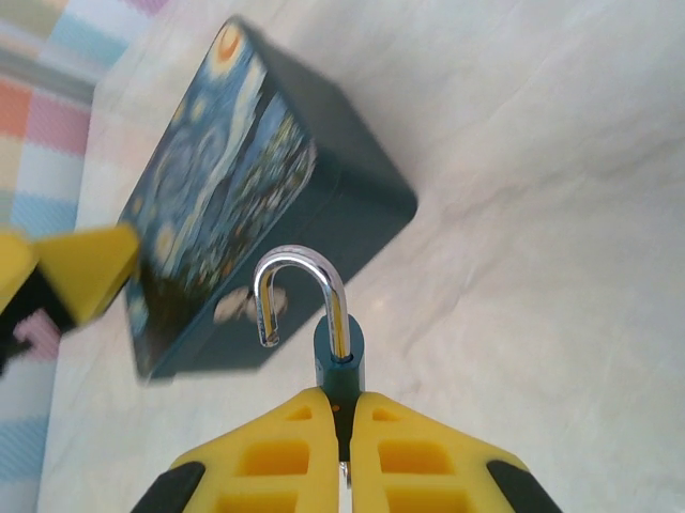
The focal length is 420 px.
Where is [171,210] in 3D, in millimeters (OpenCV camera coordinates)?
(-94, -27, 237)

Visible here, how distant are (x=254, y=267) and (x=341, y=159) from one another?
61 mm

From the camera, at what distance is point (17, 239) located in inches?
5.95

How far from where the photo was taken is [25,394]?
64.2 cm

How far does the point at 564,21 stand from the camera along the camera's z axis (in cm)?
17.5

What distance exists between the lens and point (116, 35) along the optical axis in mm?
605

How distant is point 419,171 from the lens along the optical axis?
216 mm

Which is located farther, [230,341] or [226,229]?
[230,341]

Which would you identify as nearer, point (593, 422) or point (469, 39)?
point (593, 422)

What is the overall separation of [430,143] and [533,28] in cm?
6.6

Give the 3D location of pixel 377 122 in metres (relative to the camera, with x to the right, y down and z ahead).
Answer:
(0.023, -0.078, 0.241)

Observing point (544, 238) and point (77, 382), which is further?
point (77, 382)

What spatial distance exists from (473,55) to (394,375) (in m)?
0.162

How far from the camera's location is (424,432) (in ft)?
0.236

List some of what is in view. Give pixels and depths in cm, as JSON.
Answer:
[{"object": "padlock", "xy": [340, 358], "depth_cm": 9.0}, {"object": "silvery shackle", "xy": [337, 309], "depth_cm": 8.5}]

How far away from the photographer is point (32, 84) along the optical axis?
69.1cm

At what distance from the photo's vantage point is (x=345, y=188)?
0.566 ft

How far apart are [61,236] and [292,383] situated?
16.0 centimetres
